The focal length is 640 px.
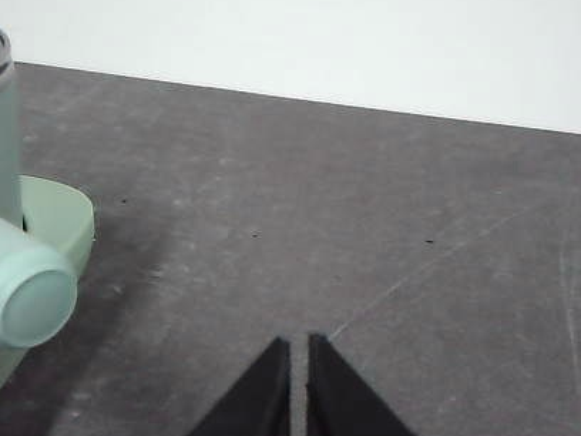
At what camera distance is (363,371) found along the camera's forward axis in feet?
1.107

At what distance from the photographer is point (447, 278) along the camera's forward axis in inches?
16.74

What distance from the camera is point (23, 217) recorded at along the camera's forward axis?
0.321 meters

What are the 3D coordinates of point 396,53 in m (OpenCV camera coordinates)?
(0.115, -0.178, 0.691)

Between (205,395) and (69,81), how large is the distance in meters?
0.485

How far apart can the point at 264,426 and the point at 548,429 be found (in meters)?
0.272

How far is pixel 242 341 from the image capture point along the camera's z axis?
348 millimetres

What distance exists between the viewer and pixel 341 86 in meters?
0.714

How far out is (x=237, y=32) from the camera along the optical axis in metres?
0.698

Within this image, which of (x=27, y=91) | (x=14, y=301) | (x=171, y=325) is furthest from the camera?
(x=27, y=91)

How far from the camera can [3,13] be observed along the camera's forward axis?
0.715 m

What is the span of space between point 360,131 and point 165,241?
0.290 metres

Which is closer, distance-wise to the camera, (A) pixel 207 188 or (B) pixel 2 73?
(B) pixel 2 73

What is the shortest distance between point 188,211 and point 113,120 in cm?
19.0

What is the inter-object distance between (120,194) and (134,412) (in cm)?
21.9

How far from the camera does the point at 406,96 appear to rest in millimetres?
711

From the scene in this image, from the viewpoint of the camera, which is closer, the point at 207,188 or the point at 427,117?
the point at 207,188

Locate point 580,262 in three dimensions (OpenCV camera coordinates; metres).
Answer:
(0.207, 0.032, 0.460)

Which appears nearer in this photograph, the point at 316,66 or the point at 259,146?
the point at 259,146

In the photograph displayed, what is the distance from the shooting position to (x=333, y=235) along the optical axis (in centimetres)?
46.0

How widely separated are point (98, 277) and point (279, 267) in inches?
4.39

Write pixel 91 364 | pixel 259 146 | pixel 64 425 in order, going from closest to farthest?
1. pixel 64 425
2. pixel 91 364
3. pixel 259 146

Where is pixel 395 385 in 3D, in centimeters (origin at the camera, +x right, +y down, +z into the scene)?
(5.4, 8.6, 33.1)
